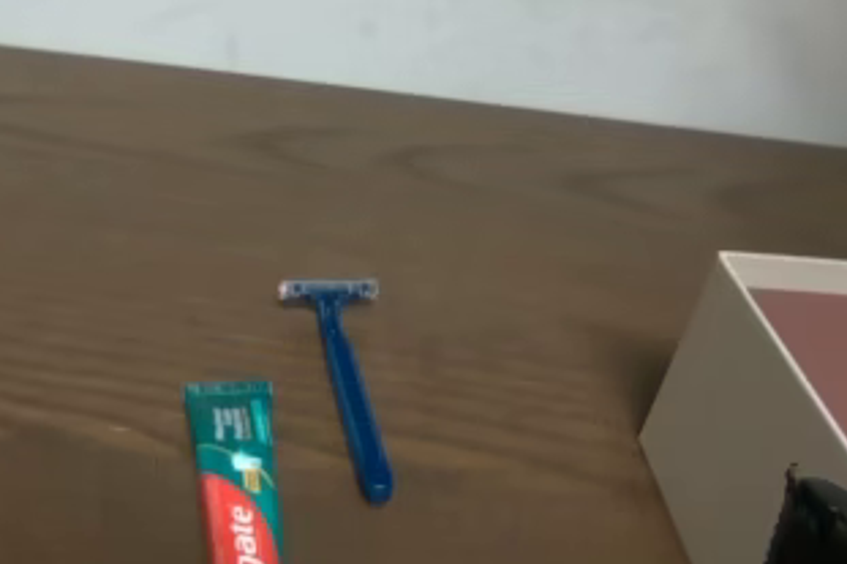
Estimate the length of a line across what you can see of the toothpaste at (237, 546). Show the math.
Physical size ~ 2.2 cm
Endpoints: (211, 549), (282, 542)
Apparent size = sqrt((282 - 211)**2 + (549 - 542)**2) = 71 px
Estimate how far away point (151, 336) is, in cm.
37.4
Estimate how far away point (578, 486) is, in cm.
33.0
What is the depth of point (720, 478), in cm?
28.7
